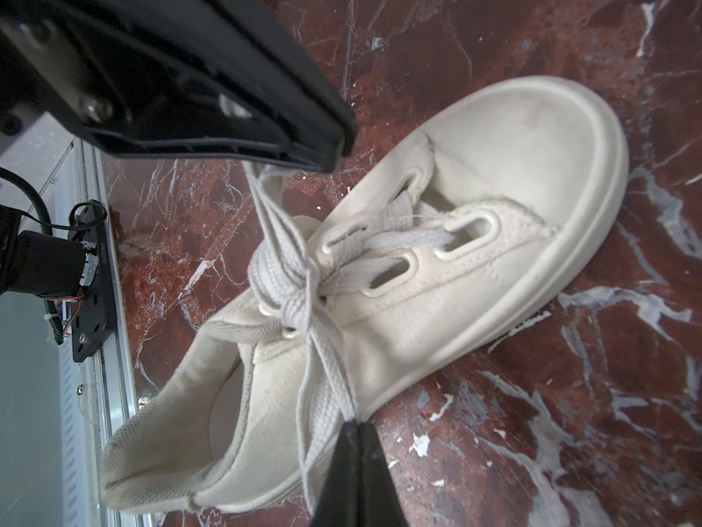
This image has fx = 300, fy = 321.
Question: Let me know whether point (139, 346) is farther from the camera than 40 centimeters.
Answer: no

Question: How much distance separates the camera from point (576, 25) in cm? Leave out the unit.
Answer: 15.5

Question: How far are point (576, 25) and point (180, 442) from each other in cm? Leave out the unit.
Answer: 28.1

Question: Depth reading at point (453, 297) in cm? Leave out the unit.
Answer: 10.7

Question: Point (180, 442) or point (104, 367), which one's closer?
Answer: point (180, 442)

